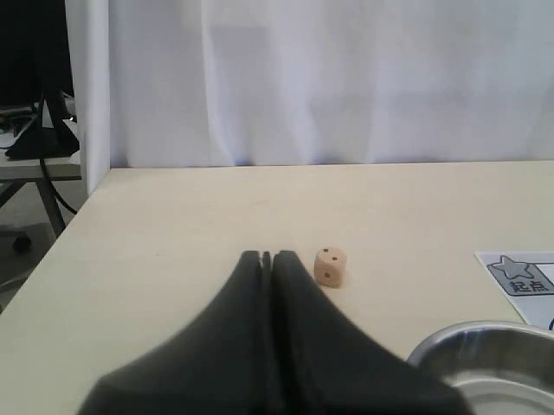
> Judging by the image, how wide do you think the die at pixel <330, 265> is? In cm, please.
3.0 cm
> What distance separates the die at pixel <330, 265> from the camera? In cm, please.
42.3 cm
